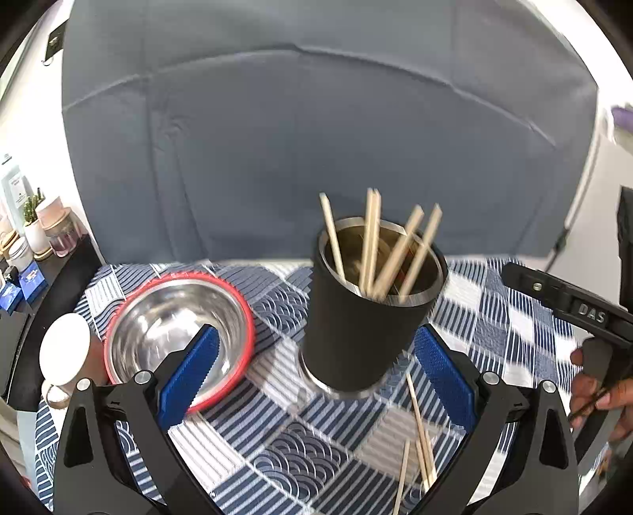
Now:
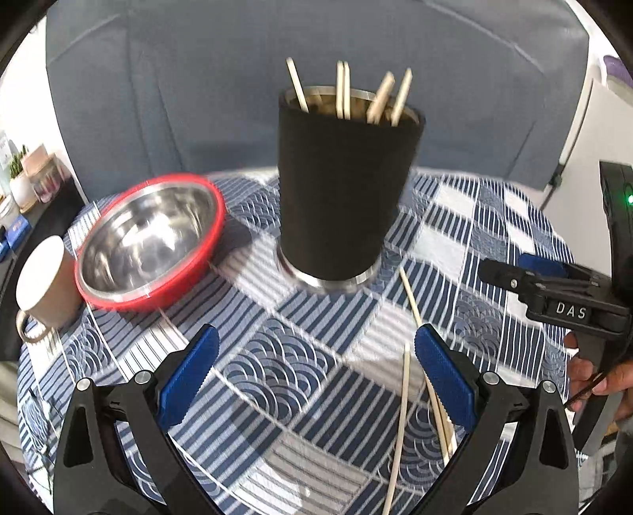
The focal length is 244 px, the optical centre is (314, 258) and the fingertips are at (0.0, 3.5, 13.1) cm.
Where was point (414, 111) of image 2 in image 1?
[439, 255]
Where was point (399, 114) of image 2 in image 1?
[424, 258]
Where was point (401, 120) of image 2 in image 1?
[424, 266]
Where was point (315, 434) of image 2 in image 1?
[329, 509]
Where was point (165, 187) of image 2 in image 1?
[190, 284]
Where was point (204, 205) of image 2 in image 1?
[230, 310]
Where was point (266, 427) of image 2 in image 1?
[289, 505]
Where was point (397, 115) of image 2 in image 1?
[421, 258]
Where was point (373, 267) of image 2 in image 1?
[384, 376]
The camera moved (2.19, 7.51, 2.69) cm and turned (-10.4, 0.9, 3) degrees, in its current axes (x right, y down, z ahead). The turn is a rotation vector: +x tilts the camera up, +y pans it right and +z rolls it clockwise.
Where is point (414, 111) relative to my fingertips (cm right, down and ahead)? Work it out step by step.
In image 1: (439, 255)
Lens distortion: too large to triangulate
Depth by eye ≈ 15.5 cm
Right of the camera ≈ 7.9 cm
Down from the camera ≈ -11.5 cm
From the fingertips = (right, down, depth) − fingertips = (7.9, -11.5, 15.5) − (0.0, 3.5, 13.1) = (7.9, -15.0, 2.4) cm
Between the fingers? no
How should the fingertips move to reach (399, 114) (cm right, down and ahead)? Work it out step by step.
In image 1: (424, 258)
Lens distortion: too large to triangulate
Depth by eye ≈ 16.5 cm
Right of the camera ≈ 6.9 cm
Down from the camera ≈ -11.7 cm
From the fingertips = (right, down, depth) − fingertips = (6.9, -11.7, 16.5) − (0.0, 3.5, 13.1) = (6.9, -15.2, 3.4) cm
Between the fingers? no
